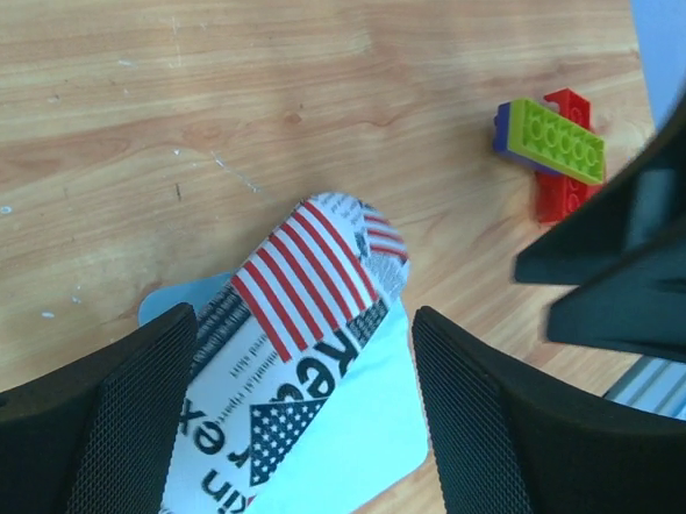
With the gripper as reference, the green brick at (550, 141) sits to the right.
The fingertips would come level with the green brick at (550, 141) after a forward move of 0.185 m.
